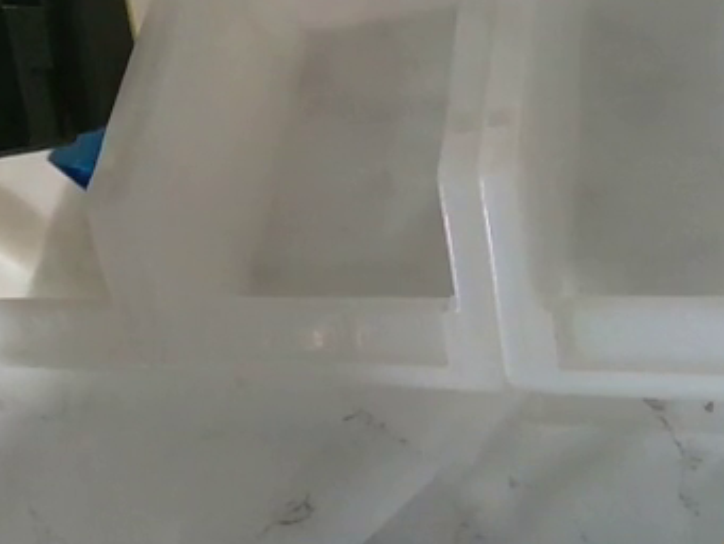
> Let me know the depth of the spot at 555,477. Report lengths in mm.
Around 254 mm.
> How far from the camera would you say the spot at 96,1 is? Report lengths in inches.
Around 11.0 in.
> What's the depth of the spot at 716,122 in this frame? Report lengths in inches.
Around 11.1 in.
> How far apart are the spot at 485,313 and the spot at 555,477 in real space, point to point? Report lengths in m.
Around 0.058 m.
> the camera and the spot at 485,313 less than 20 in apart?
Yes.
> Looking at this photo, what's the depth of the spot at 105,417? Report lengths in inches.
Around 12.9 in.
